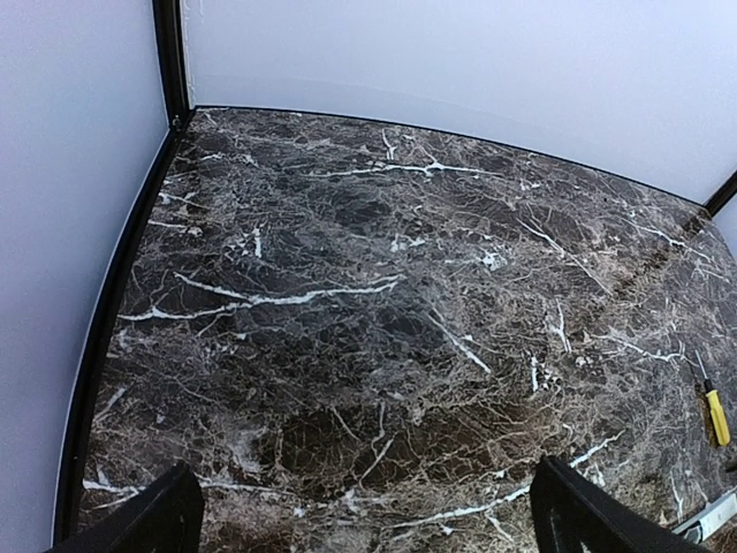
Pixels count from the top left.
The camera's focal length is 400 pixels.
| distant one of the surface at x=75, y=409, the surface at x=439, y=245 | The surface at x=439, y=245. |
| camera-to-surface at x=627, y=402 distance | 372 mm. |
| spatial distance the surface at x=689, y=263 to the surface at x=324, y=294 | 657 mm. |
| farther target (the surface at x=560, y=74, the surface at x=324, y=294) | The surface at x=560, y=74. |
| the surface at x=355, y=133 observed depth | 539 mm. |
| the surface at x=689, y=263 observed depth | 545 mm. |
